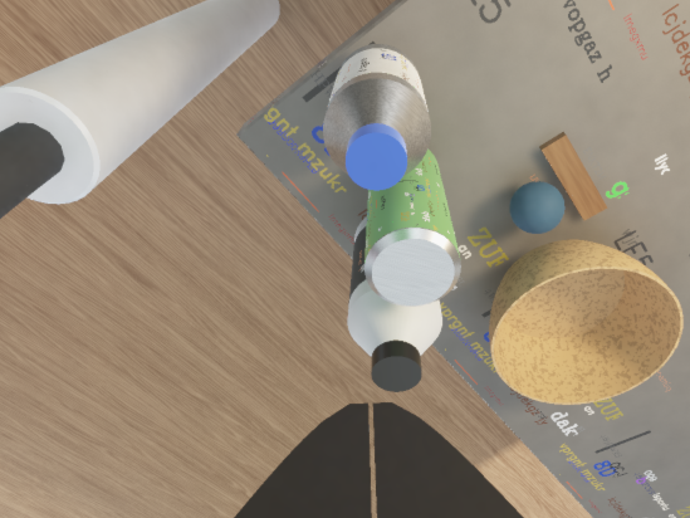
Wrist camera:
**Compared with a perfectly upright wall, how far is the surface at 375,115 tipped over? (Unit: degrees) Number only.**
33

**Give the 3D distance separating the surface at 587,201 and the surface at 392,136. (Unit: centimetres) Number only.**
22.1

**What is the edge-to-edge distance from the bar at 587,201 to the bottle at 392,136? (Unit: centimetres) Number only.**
9.8

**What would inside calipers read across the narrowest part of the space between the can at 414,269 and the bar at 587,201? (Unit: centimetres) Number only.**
7.6

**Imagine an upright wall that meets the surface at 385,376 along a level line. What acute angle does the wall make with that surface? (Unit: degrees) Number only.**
90

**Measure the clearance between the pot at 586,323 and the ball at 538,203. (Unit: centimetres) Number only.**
1.9

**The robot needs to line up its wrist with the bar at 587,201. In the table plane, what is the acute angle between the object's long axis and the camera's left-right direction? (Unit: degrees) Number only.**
51

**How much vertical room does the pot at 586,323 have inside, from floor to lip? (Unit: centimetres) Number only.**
6.1

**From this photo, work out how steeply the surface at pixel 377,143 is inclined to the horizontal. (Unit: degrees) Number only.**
0

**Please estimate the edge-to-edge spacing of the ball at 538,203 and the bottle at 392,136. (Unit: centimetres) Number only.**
9.7

